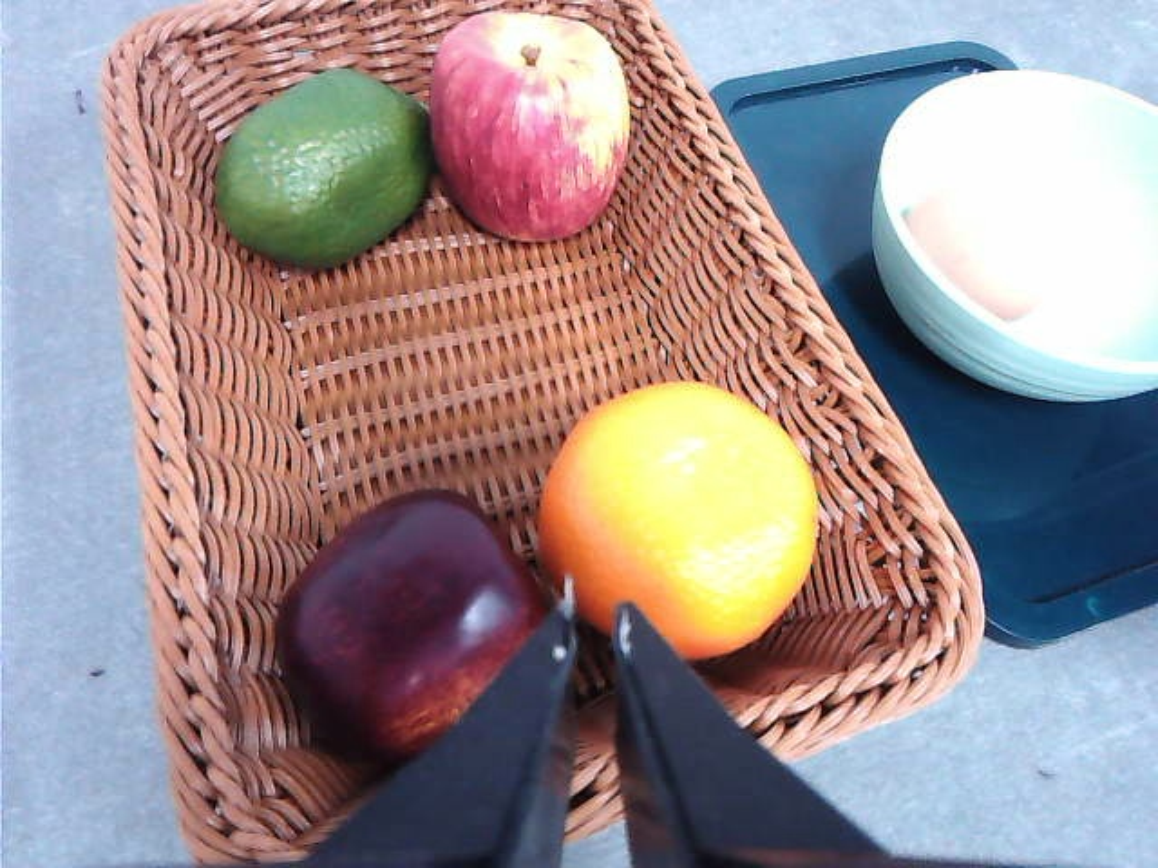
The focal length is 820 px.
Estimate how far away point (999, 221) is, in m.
0.344
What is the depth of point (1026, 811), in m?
0.249
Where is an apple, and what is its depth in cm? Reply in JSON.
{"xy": [529, 89], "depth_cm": 26.4}
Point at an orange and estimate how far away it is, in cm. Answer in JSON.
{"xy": [677, 510], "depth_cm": 20.6}
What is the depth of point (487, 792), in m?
0.078
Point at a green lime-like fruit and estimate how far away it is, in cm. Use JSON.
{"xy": [322, 170], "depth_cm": 26.8}
